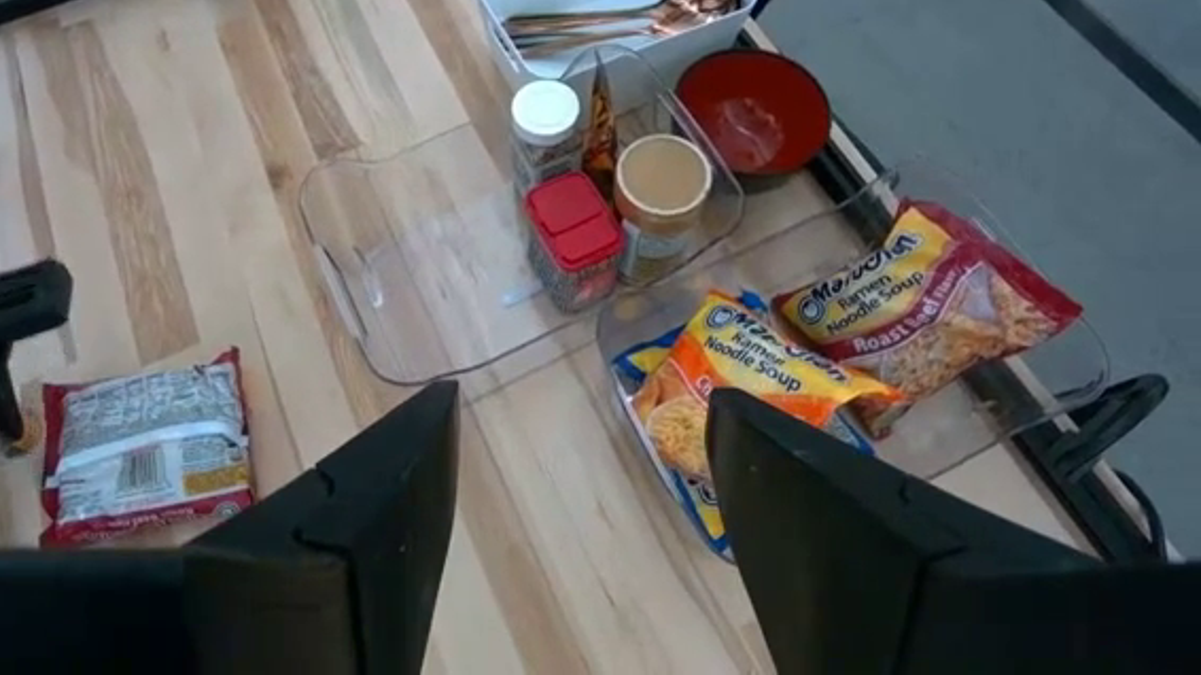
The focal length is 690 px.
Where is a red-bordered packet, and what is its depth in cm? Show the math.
Location: (147, 431)
Endpoints: (45, 467), (248, 428)
Size in pixels = sqrt((248 - 45)^2 + (467 - 428)^2) = 207 px
True size ≈ 13.4 cm
Distance = focal length * true size / size in pixels = 690 * 13.4 / 207 = 44.7 cm
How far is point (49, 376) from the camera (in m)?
0.51
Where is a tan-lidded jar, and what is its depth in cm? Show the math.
Location: (660, 164)
Endpoints: (664, 134), (664, 274)
Size in pixels = 274 - 134 = 140 px
True size ≈ 9.6 cm
Distance = focal length * true size / size in pixels = 690 * 9.6 / 140 = 47.3 cm
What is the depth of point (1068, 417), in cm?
45.0
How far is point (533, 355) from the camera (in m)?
0.51
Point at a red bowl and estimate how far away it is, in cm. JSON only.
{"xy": [756, 100], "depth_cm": 53.4}
